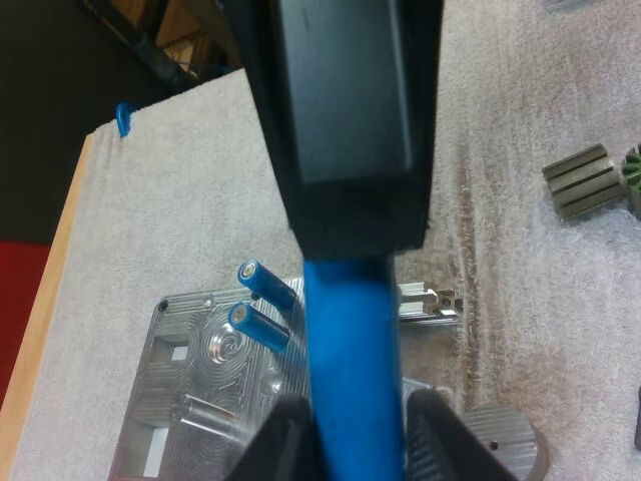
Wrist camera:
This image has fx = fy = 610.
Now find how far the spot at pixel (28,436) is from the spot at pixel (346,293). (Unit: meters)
Around 0.600 m.
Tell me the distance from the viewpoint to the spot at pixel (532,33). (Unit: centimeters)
51.8 cm.
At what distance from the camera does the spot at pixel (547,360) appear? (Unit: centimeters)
38.9 cm from the camera.
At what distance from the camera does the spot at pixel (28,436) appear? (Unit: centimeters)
Somewhere near 59.9 cm.
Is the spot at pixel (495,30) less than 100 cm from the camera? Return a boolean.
true
